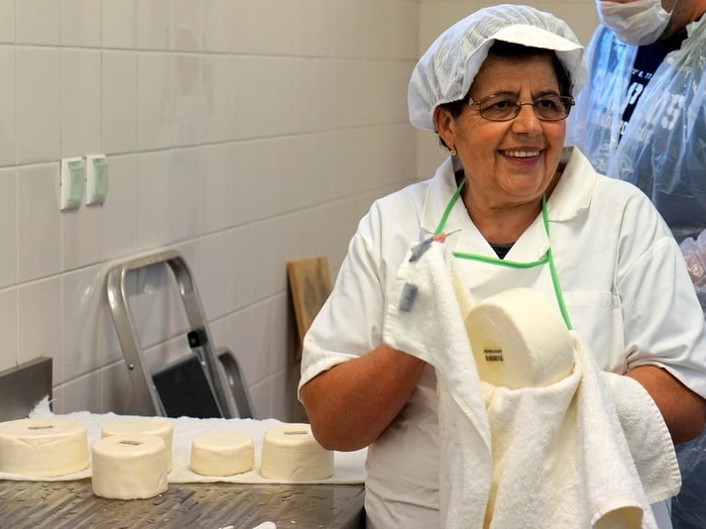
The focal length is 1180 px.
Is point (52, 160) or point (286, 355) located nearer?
point (52, 160)

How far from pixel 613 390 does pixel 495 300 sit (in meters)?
0.22

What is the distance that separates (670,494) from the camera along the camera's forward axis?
1.60m

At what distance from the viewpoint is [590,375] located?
4.72 feet

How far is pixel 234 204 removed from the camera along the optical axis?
3.20m

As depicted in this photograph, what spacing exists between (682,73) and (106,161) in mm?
1279

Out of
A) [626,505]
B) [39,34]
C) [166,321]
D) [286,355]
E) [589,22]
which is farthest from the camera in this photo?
[589,22]

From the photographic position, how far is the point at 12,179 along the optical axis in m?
2.25

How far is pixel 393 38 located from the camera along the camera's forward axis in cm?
440

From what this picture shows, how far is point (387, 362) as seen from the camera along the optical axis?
5.33ft

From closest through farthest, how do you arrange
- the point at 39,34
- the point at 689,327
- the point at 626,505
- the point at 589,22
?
the point at 626,505
the point at 689,327
the point at 39,34
the point at 589,22

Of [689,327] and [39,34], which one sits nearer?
[689,327]

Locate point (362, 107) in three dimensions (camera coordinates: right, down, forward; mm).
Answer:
(33, -550, 4117)

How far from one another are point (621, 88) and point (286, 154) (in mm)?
1105

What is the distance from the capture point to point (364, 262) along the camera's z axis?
71.0 inches

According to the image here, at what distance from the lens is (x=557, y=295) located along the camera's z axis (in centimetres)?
172

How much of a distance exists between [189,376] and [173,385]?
7 cm

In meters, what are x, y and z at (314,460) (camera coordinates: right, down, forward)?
(-0.06, 0.33, 1.99)

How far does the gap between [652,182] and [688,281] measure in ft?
3.01

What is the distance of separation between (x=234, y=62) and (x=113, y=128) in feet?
2.10

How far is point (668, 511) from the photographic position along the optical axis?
1.78 m

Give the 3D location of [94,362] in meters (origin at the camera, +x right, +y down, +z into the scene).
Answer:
(-0.57, 0.21, 2.58)
